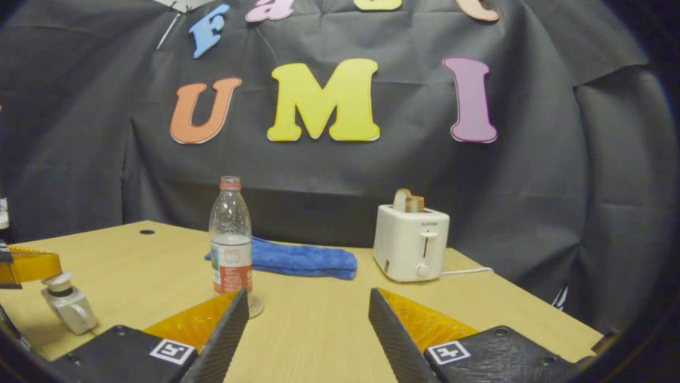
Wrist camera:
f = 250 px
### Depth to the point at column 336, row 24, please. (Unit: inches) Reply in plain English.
Close to 29.9 in.

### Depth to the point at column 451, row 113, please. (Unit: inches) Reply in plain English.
Close to 24.5 in.

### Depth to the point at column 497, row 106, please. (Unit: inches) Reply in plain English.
Close to 23.2 in.

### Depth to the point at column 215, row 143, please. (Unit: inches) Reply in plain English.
Close to 31.3 in.

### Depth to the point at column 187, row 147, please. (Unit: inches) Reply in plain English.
Close to 31.9 in.

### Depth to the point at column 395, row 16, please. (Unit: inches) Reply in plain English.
Close to 27.9 in.

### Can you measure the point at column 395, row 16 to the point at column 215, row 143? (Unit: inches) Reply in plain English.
It's about 35.4 in.

